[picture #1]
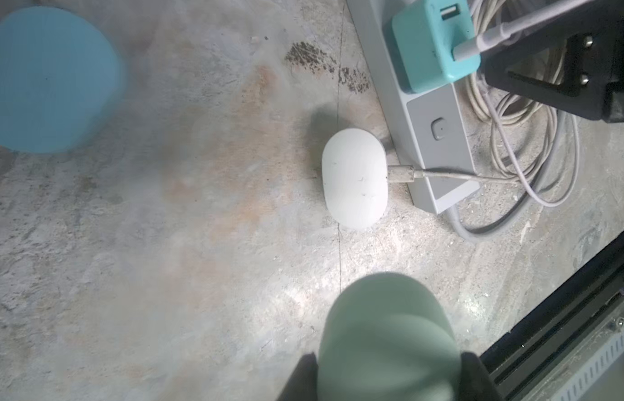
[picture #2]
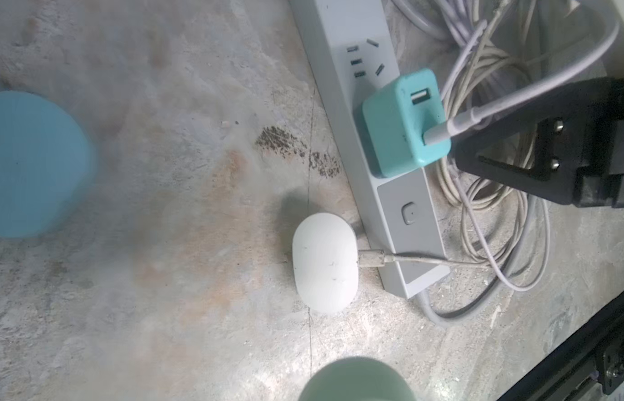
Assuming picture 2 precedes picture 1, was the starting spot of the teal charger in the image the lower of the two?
Yes.

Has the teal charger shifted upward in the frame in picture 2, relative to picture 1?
No.

